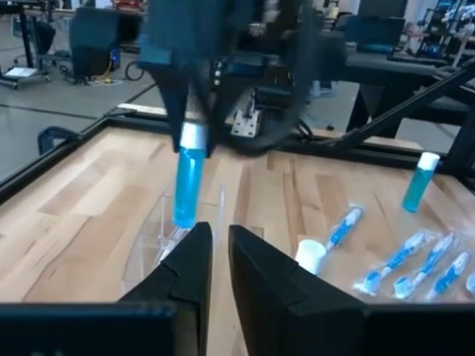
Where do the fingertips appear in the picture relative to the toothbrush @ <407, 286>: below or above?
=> above
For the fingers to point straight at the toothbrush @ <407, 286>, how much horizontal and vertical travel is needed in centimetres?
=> 21.3 centimeters right, 15.9 centimeters down
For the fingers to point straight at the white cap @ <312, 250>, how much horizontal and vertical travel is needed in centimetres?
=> 9.0 centimeters right, 9.0 centimeters down
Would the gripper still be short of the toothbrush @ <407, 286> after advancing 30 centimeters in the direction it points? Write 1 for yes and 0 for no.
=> 0
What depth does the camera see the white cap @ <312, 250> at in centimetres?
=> around 26.6 centimeters
